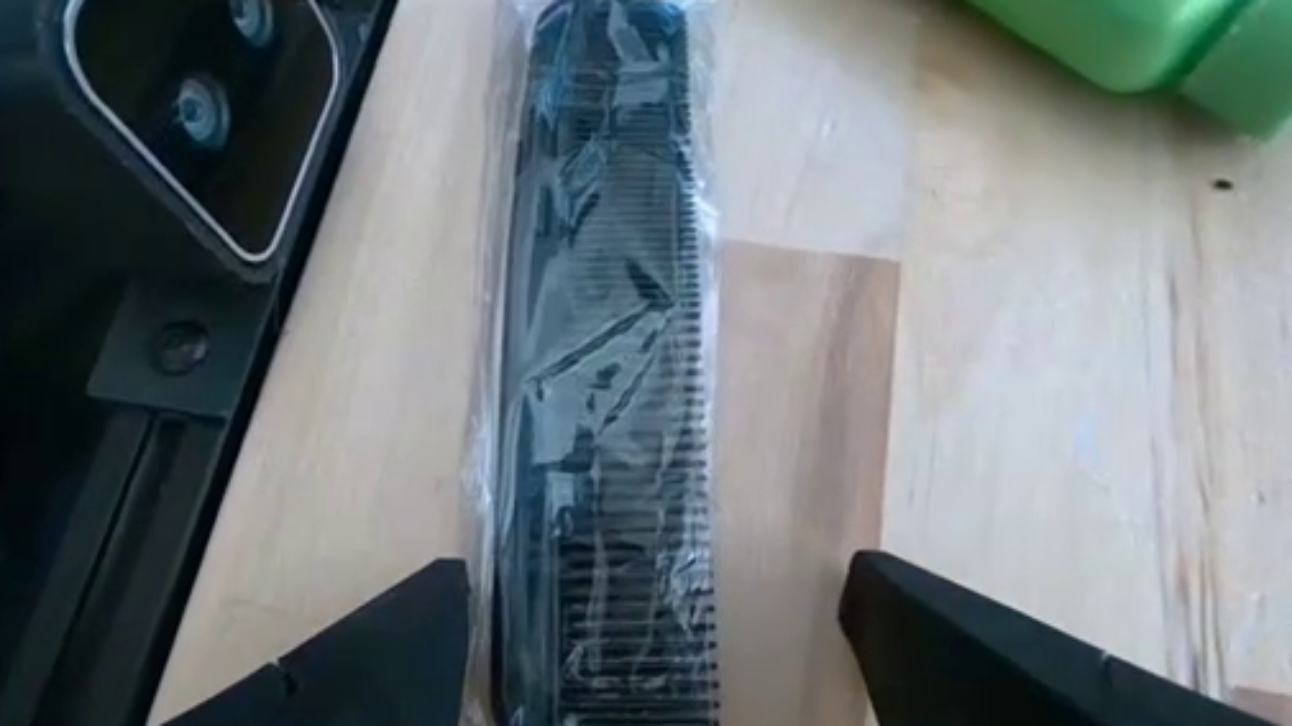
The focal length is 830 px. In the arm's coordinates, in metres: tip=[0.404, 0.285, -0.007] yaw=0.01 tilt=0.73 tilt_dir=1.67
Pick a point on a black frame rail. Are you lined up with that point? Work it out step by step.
Black frame rail: pixel (147, 366)
Spot straight below the gripper: (677, 586)
Offset right in the image ≈ -0.077 m
Offset up in the image ≈ 0.033 m
Image right, in the arm's axes = (cos(yaw), sin(yaw)) = (cos(0.01), sin(0.01)) = (1.000, 0.010)
Image up, in the arm's axes = (-sin(yaw), cos(yaw)) = (-0.010, 1.000)
Move = offset right × image right + offset up × image up = -0.077 × (1.000, 0.010) + 0.033 × (-0.010, 1.000) = (-0.077, 0.032) m
Goal = tip + move = (0.404, 0.285) + (-0.077, 0.032) = (0.327, 0.317) m
Length of the move = √((-0.077)² + 0.032²) = 0.083 m
Lined up (within 0.02 m)? 0.083 ≥ 0.02, so no
